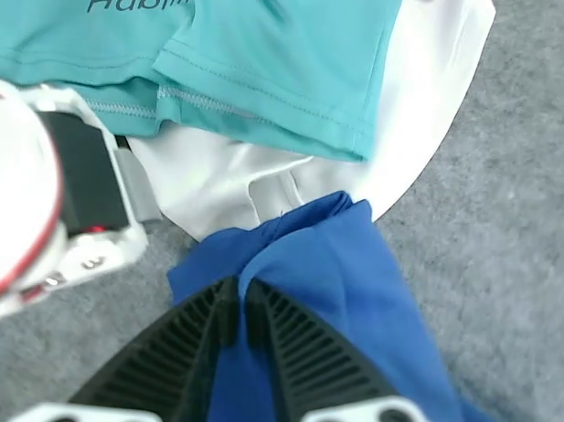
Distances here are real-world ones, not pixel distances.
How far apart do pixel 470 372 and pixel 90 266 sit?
153 millimetres

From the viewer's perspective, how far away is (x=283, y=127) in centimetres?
18.7

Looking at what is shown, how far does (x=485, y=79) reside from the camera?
220mm

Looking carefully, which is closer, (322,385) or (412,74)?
(322,385)

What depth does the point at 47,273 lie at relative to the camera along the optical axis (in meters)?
0.089

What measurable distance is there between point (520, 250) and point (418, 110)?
0.267 feet

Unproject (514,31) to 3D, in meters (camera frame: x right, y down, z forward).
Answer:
(0.127, -0.098, 0.227)

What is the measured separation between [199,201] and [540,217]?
159mm

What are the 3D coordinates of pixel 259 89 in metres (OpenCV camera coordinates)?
(-0.010, -0.054, 0.182)

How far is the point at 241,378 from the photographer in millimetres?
126

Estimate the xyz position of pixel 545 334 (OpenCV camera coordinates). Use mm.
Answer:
(109, 51, 173)

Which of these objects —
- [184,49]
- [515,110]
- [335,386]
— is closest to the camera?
[335,386]

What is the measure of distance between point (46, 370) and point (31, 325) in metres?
0.026

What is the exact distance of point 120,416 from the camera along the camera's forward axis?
0.071m

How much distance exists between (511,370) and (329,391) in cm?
12.5

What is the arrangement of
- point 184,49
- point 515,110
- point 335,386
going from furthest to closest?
1. point 515,110
2. point 184,49
3. point 335,386

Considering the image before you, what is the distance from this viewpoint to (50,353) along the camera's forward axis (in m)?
0.207

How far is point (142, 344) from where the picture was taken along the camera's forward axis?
0.092m

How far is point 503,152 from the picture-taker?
0.204 metres

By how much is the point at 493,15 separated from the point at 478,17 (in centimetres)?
1.5

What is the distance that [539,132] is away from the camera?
0.672 ft

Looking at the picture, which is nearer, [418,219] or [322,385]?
[322,385]

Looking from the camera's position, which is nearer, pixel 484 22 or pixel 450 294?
pixel 450 294
